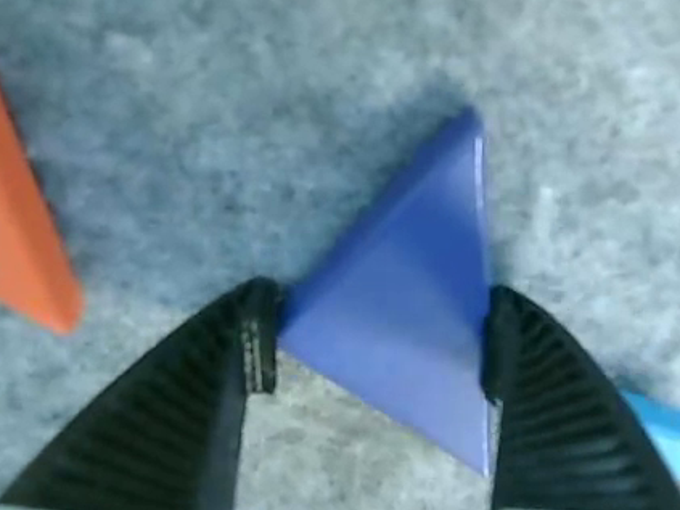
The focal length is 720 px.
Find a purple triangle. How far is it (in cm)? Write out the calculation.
Location: (388, 317)
Endpoints: (291, 293), (487, 291)
Size in the image = √((487 - 291)² + (293 - 291)²) = 196 px
Physical size ≈ 3.1 cm
Depth = focal length · physical size / size in the image = 720 · 3.1 / 196 = 11.4 cm
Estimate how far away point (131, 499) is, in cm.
8.0
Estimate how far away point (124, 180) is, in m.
0.111
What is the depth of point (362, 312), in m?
0.110
